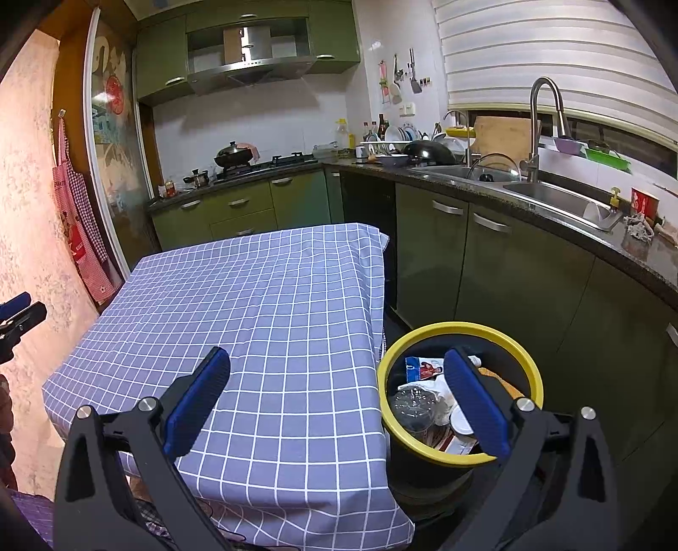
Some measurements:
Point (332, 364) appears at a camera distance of 29.0cm.
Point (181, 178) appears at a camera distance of 155.7cm.
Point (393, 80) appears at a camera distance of 146.1cm.
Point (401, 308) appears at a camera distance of 126.8cm.
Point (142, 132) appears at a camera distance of 132.9cm.
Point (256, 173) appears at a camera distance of 162.4cm.
